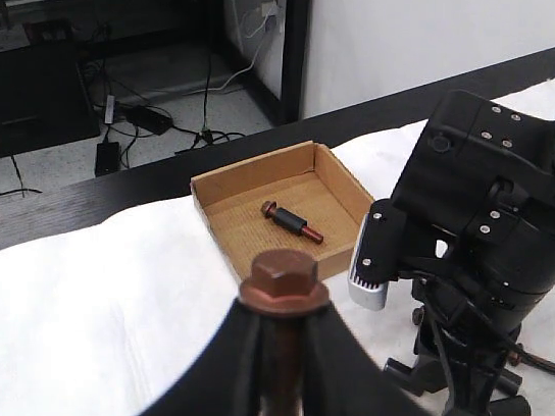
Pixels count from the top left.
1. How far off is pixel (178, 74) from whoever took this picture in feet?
6.8
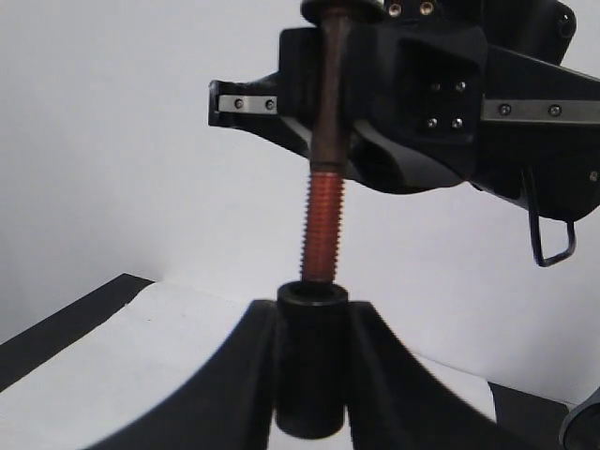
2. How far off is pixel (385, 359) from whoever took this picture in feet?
0.3
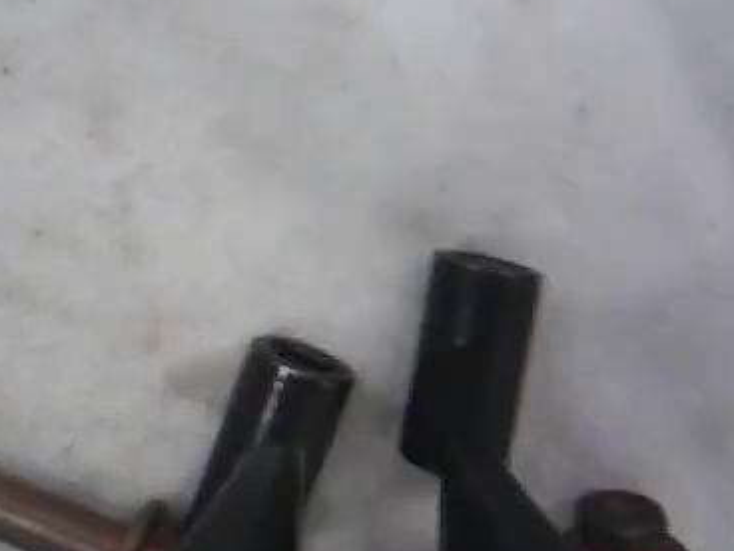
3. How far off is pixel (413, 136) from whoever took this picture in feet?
0.5
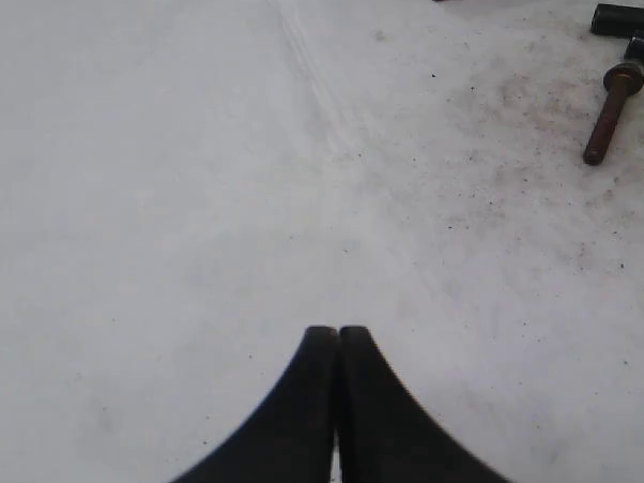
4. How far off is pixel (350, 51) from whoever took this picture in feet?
1.1
